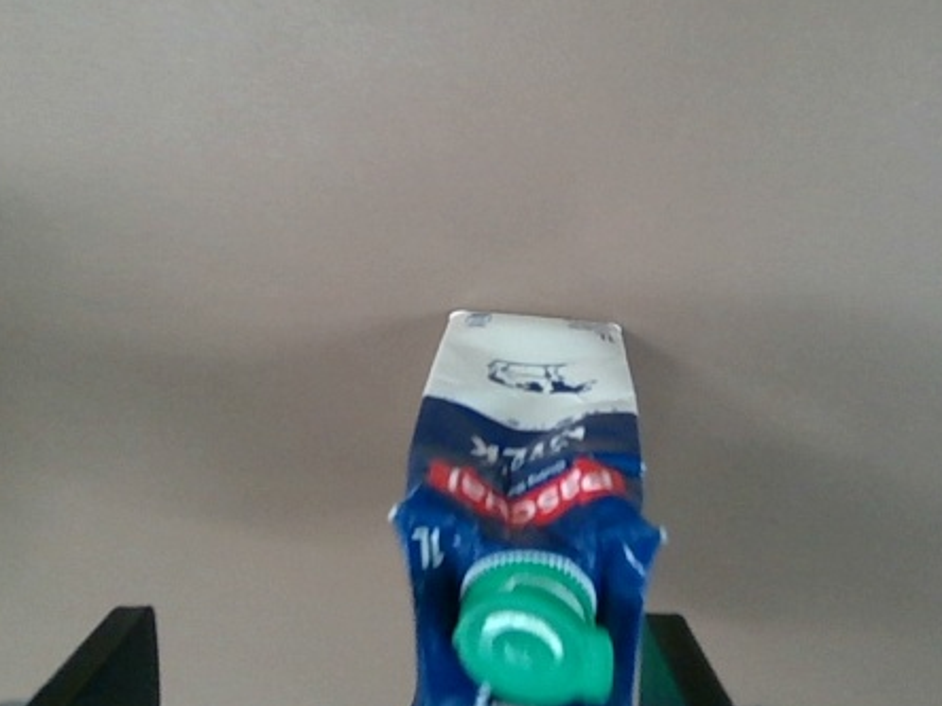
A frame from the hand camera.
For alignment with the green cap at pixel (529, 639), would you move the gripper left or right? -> Right.
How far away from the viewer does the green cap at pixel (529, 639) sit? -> 16.3 cm.
